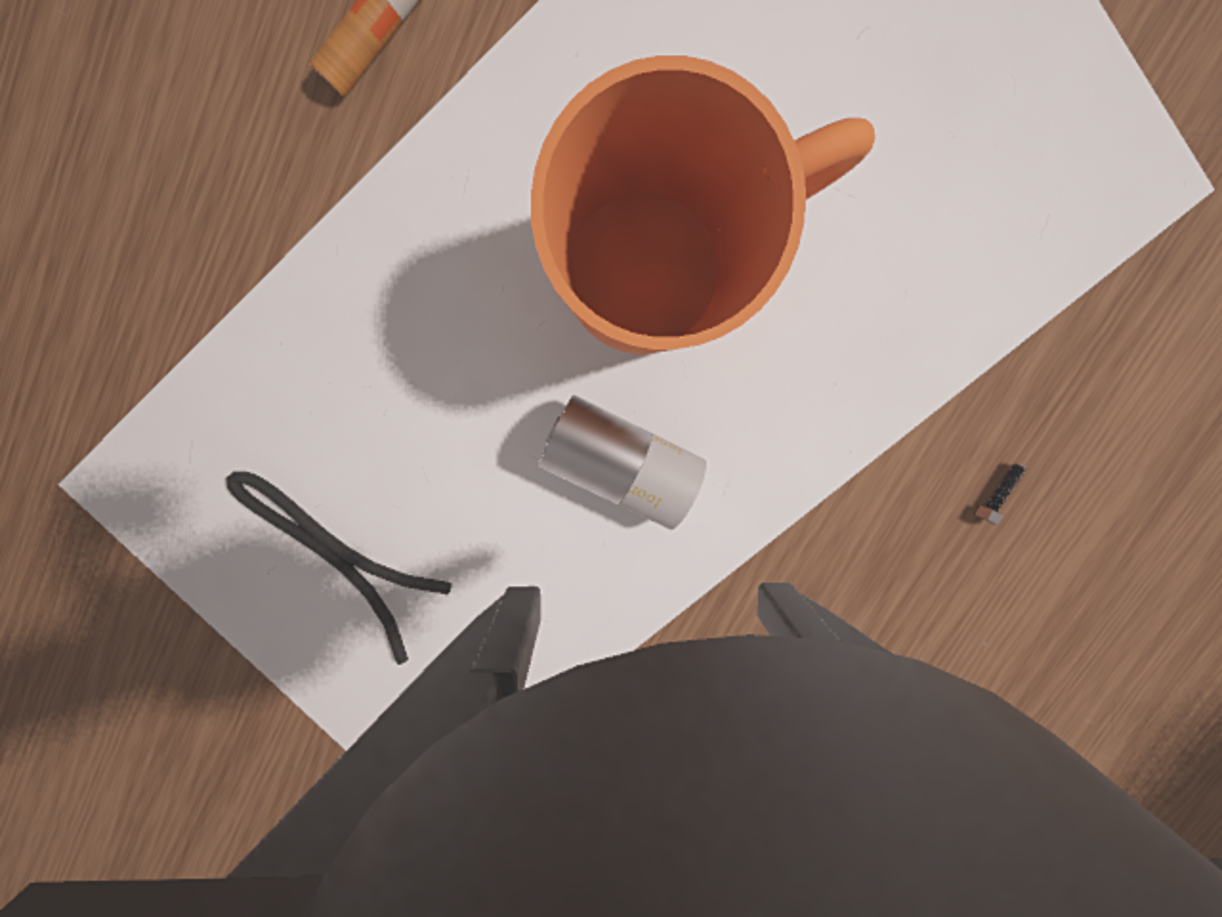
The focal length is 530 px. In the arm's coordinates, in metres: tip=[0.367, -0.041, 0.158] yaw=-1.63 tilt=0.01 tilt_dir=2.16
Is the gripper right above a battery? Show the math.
Battery: at (623, 463)
Where the gripper would land: (633, 502)
Error right in the image ≈ -0.004 m
Error up in the image ≈ 0.017 m
Image right, in the arm's axes = (cos(yaw), sin(yaw)) = (cos(-1.63), sin(-1.63)) = (-0.059, -0.998)
Image up, in the arm's axes = (-sin(yaw), cos(yaw)) = (0.998, -0.059)
Move = error right * image right + error up * image up = -0.004 * (-0.059, -0.998) + 0.017 * (0.998, -0.059) = (0.017, 0.003) m
New position = tip + move = (0.367, -0.041) + (0.017, 0.003) = (0.384, -0.038) m
Length of the move = sqrt(0.017^2 + 0.003^2) = 0.017 m
Lined up (within 0.02 m)? 0.017 < 0.02, so yes
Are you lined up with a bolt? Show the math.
Bolt: at (1001, 495)
Where the gripper would land: (633, 502)
Error right in the image ≈ 0.164 m
Error up in the image ≈ -0.004 m
Image right, in the arm's axes = (cos(yaw), sin(yaw)) = (cos(-1.63), sin(-1.63)) = (-0.059, -0.998)
Image up, in the arm's axes = (-sin(yaw), cos(yaw)) = (0.998, -0.059)
Move = error right * image right + error up * image up = 0.164 * (-0.059, -0.998) + (-0.004) * (0.998, -0.059) = (-0.014, -0.163) m
New position = tip + move = (0.367, -0.041) + (-0.014, -0.163) = (0.353, -0.204) m
Length of the move = sqrt((-0.014)^2 + (-0.163)^2) = 0.164 m
Lined up (within 0.02 m)? 0.164 >= 0.02, so no
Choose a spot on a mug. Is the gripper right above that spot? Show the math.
Mug: at (676, 201)
Where the gripper would land: (633, 502)
Error right in the image ≈ 0.019 m
Error up in the image ≈ 0.118 m
Image right, in the arm's axes = (cos(yaw), sin(yaw)) = (cos(-1.63), sin(-1.63)) = (-0.059, -0.998)
Image up, in the arm's axes = (-sin(yaw), cos(yaw)) = (0.998, -0.059)
Move = error right * image right + error up * image up = 0.019 * (-0.059, -0.998) + 0.118 * (0.998, -0.059) = (0.117, -0.026) m
New position = tip + move = (0.367, -0.041) + (0.117, -0.026) = (0.484, -0.067) m
Length of the move = sqrt(0.117^2 + (-0.026)^2) = 0.120 m
Lined up (within 0.02 m)? 0.120 >= 0.02, so no
